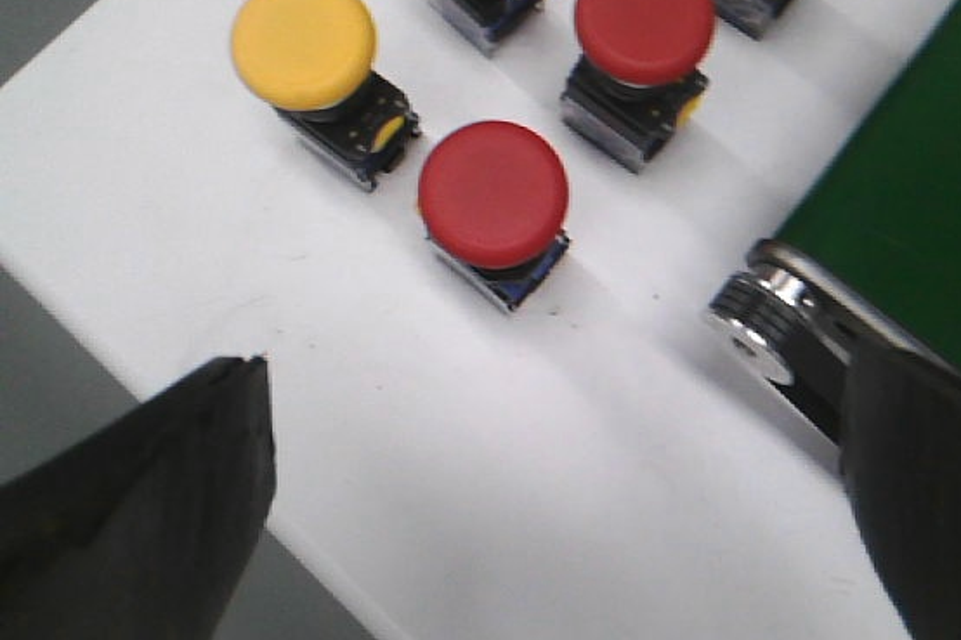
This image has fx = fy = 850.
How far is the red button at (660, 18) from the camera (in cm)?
22.8
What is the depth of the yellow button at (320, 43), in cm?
21.8
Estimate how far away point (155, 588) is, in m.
0.07
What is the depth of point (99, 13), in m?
0.31
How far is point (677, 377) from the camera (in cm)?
27.4
